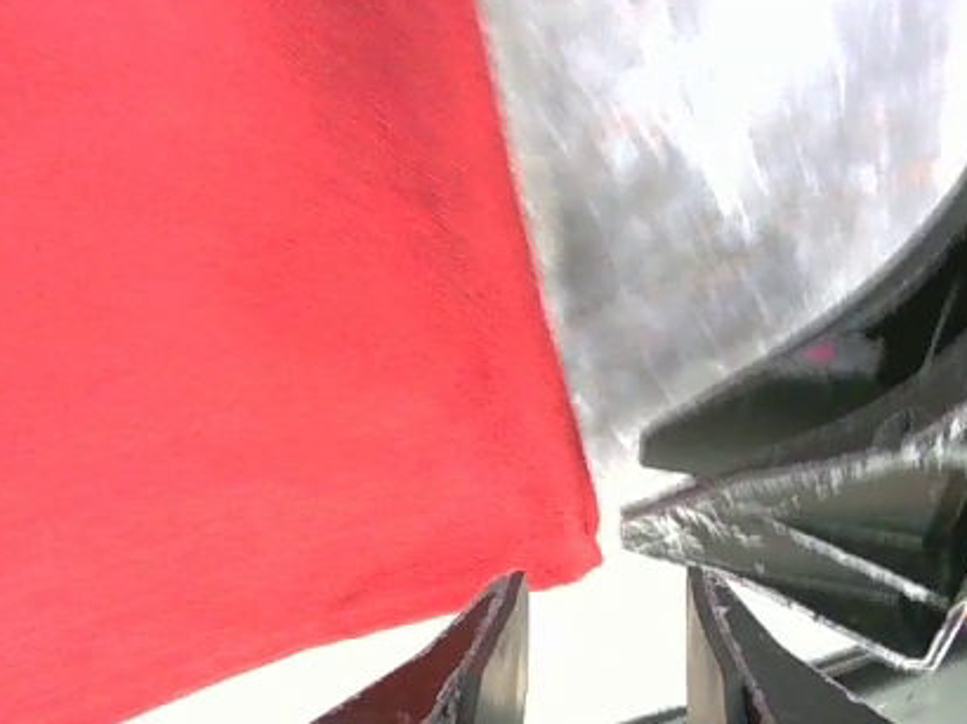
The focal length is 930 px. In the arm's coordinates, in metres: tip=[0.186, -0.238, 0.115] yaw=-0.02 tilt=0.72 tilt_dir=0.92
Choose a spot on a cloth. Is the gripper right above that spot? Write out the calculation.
Cloth: at (211, 406)
Where the gripper would land: (418, 437)
Gap right in the picture ~ -0.049 m
Gap up in the picture ~ 0.015 m
Picture right, in the arm's axes = (cos(yaw), sin(yaw)) = (cos(-0.02), sin(-0.02)) = (1.000, -0.020)
Picture up, in the arm's axes = (-sin(yaw), cos(yaw)) = (0.020, 1.000)
Move = gap right * picture right + gap up * picture up = -0.049 * (1.000, -0.020) + 0.015 * (0.020, 1.000) = (-0.049, 0.016) m
Target = tip + move = (0.186, -0.238) + (-0.049, 0.016) = (0.137, -0.222) m
Distance to move = sqrt((-0.049)**2 + 0.016**2) = 0.052 m
Lined up (within 0.02 m)? 0.052 >= 0.02, so no
